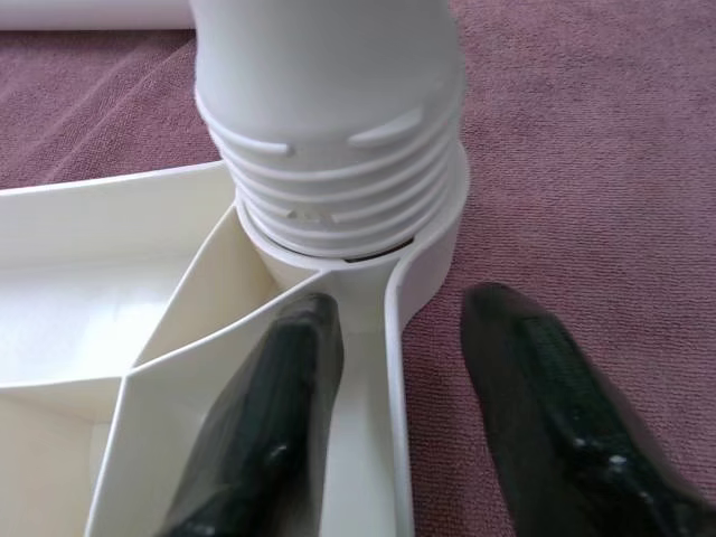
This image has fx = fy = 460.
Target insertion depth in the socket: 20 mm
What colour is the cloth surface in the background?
The cloth is a dusty purple or mauve colour.
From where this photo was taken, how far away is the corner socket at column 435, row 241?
10.9 cm
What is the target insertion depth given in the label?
The target insertion depth is 20 mm.
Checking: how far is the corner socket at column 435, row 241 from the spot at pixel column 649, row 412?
6.9 cm
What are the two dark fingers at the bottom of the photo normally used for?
They are normally used for gripping and holding objects.
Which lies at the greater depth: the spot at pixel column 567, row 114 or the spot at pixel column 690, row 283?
the spot at pixel column 567, row 114
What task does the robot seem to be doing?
Fitting a white leg into a socket
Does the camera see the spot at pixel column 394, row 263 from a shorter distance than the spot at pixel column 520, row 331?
no
